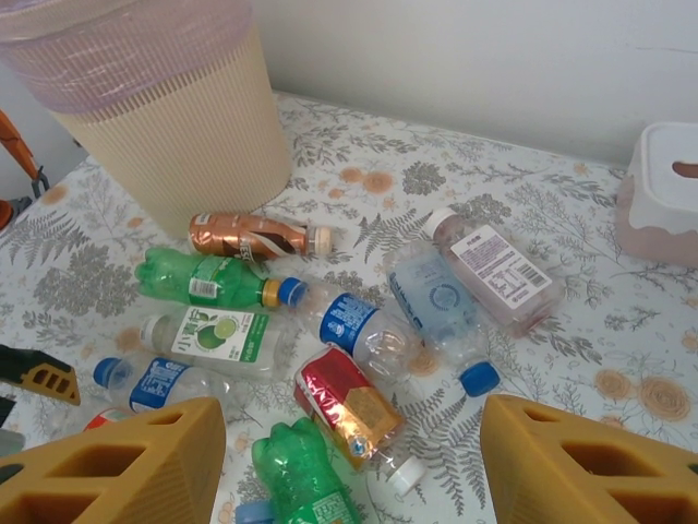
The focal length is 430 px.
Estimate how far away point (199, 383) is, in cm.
39.0
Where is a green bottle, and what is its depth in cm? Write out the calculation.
Location: (291, 464)
Edge pixels: (271, 495), (331, 467)
Size in the image = sqrt((331 - 271)^2 + (495 - 467)^2) = 66 px
Real size: about 5.1 cm
Depth = focal length * real size / size in the image = 430 * 5.1 / 66 = 33.2 cm
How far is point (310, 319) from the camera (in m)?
0.432
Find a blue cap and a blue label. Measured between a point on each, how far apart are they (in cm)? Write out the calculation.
Blue cap: at (481, 379), depth: about 37.2 cm
Blue label: at (347, 316), depth: about 40.6 cm
Difference across the image: about 12.7 cm
Depth difference = 40.6 - 37.2 = 3.4 cm
Total distance = sqrt(difference across the image^2 + depth difference^2) = sqrt(12.7^2 + 3.4^2) = 13.1 cm
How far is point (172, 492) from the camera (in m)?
0.070
